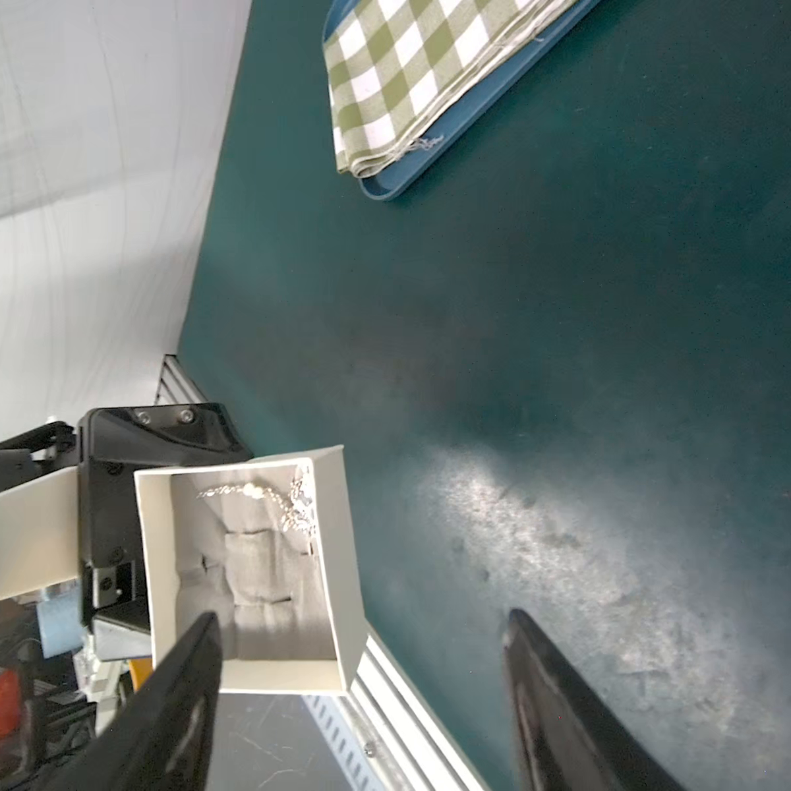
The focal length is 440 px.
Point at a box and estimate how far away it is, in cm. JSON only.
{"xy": [228, 564], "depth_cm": 17.3}
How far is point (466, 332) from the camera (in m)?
0.336
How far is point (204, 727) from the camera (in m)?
0.096
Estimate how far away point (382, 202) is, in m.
0.408
